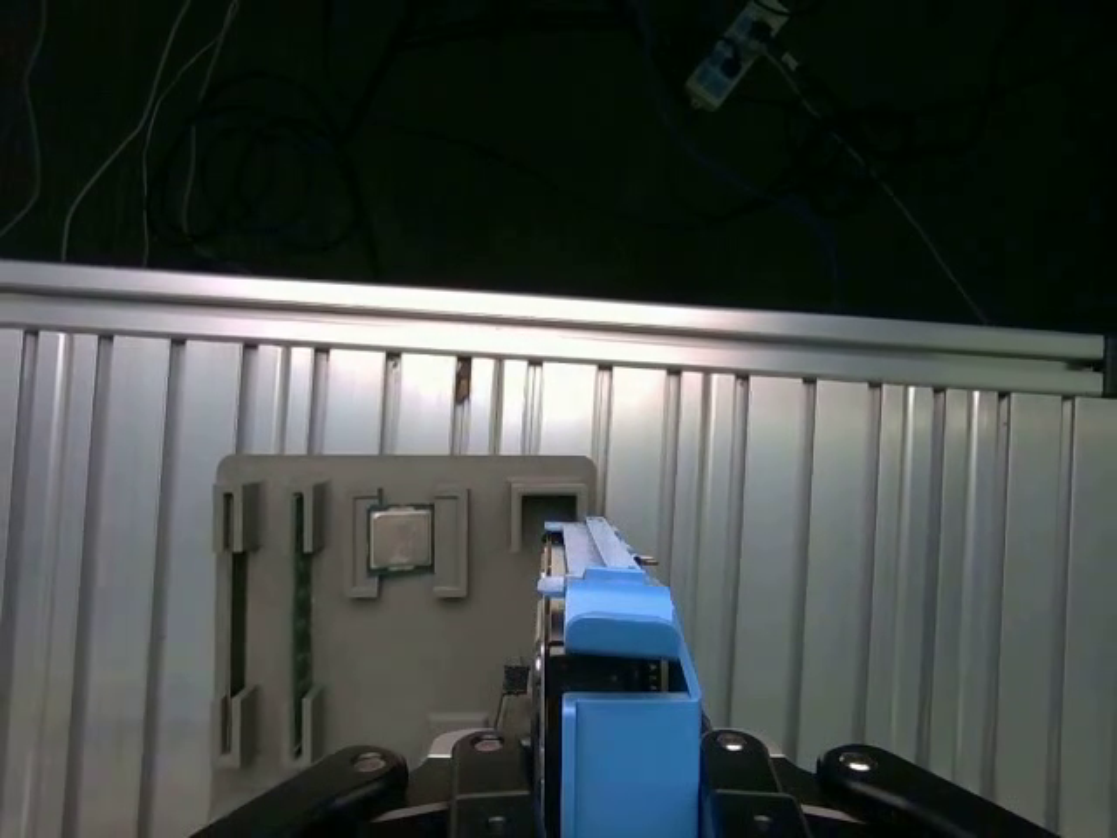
farther from camera: the grey fixture tray or the disk?
The grey fixture tray.

Tell me how wide the processor chip is. (Unit: cm)
3.3 cm.

please estimate depth for the processor chip
(Unit: cm)
37.0 cm.

Find the depth of the ribbed metal counter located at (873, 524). (Unit: cm)
40.2 cm.

